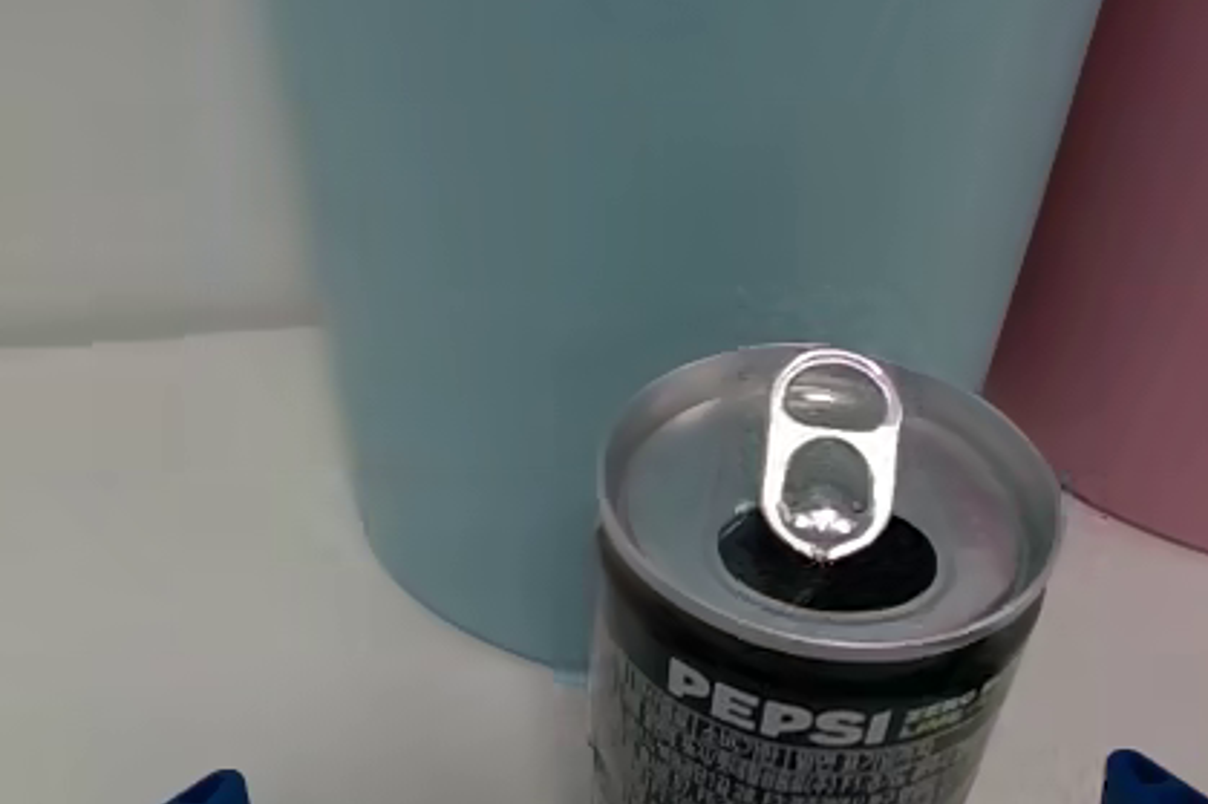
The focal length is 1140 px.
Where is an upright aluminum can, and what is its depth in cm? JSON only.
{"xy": [825, 704], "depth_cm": 11.4}
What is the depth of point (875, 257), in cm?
17.7
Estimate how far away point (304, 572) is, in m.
0.26
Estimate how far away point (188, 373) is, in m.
0.31
